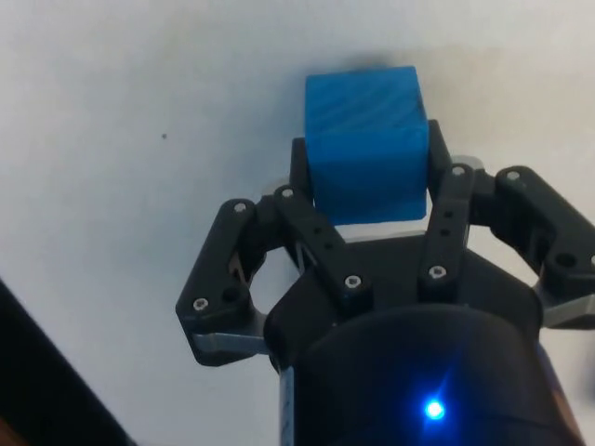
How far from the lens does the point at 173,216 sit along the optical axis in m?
0.36

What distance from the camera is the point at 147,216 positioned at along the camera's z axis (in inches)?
14.34

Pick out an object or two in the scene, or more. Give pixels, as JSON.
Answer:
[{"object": "blue cube", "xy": [367, 140]}]

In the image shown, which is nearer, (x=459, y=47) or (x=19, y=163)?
(x=459, y=47)

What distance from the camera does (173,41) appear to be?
276 millimetres

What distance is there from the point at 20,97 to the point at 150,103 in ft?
0.23

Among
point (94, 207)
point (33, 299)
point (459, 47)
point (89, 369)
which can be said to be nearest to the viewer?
point (459, 47)

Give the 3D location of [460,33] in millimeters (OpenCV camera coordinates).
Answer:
(74, -91, 262)

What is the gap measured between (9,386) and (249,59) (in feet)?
1.45

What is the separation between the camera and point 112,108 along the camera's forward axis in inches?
12.09

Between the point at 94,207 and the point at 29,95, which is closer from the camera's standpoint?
the point at 29,95

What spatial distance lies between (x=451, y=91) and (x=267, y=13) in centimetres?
9.8

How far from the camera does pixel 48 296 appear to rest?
1.434ft

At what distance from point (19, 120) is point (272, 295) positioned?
19.8 cm

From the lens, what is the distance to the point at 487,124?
11.59 inches

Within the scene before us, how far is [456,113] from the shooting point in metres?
0.29

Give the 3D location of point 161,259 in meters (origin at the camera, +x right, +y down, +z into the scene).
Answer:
(-0.096, 0.019, 0.394)

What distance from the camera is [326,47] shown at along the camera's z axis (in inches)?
10.69
